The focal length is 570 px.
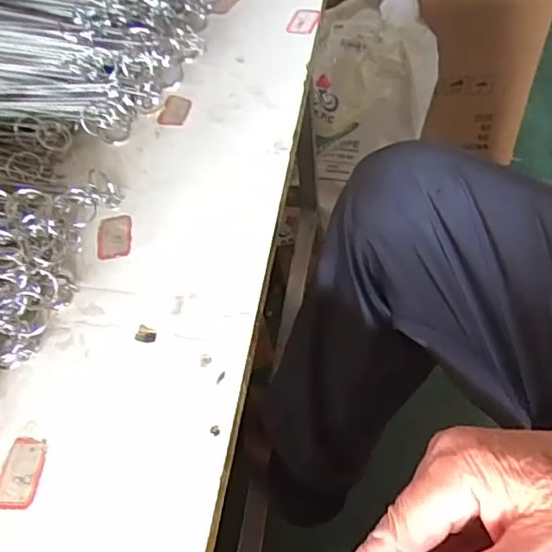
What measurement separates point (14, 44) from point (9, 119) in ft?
0.172

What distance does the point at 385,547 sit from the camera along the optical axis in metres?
0.235

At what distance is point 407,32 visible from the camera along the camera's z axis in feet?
3.058

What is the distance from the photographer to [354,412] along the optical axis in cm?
59.2

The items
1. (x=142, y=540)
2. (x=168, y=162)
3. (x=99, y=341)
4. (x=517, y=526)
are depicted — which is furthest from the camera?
(x=168, y=162)

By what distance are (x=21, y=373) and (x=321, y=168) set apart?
0.837 metres

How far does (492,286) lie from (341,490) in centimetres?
38.0

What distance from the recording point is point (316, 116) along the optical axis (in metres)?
0.973

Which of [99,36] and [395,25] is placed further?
[395,25]

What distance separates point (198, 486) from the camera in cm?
28.8

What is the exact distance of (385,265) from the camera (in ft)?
1.567

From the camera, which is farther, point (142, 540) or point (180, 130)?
point (180, 130)

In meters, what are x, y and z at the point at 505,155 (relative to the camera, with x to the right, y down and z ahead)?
(0.499, -0.261, 1.244)

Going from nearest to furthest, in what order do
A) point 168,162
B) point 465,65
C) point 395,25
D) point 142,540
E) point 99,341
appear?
point 142,540
point 99,341
point 168,162
point 395,25
point 465,65

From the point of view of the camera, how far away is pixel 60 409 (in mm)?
316

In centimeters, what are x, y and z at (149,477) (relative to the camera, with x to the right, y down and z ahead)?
(-6.5, 10.3, 29.2)

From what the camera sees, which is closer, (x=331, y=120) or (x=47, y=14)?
(x=47, y=14)

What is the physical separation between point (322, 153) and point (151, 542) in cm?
84.0

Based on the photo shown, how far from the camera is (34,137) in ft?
1.380

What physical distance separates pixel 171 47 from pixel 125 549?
36.5 cm

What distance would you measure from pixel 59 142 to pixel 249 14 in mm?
224

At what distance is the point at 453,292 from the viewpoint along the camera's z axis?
17.43 inches

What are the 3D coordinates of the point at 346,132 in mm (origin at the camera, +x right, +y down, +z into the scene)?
(125, -255, 1015)
